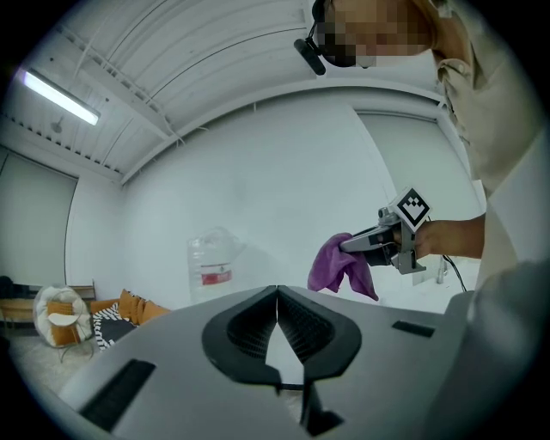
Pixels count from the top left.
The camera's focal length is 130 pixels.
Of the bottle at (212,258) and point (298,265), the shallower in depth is the bottle at (212,258).
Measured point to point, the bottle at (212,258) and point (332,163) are 39.0 inches apart.
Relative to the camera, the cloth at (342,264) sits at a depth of 8.8 inches.
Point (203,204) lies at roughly 42.2 inches from the camera.
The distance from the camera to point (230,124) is 47.8 inches.
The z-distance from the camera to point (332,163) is 33.9 inches.
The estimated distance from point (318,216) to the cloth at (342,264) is 24.4 inches.
